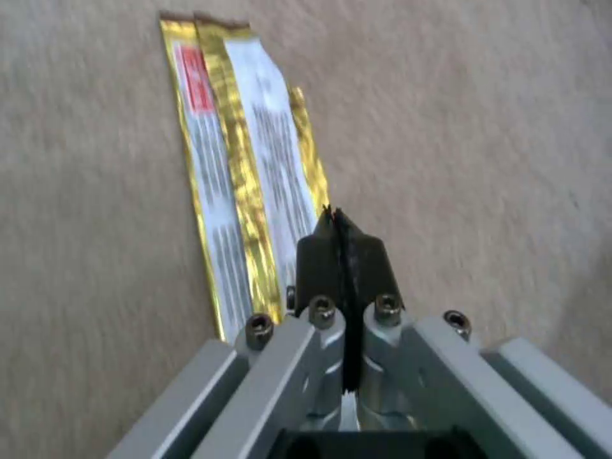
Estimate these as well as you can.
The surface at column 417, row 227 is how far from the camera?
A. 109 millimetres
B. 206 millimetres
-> B
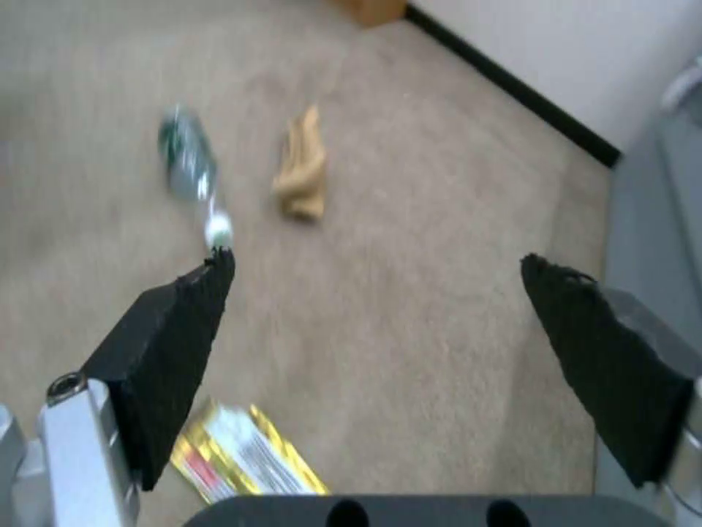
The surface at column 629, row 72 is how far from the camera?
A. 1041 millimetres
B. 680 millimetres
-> A
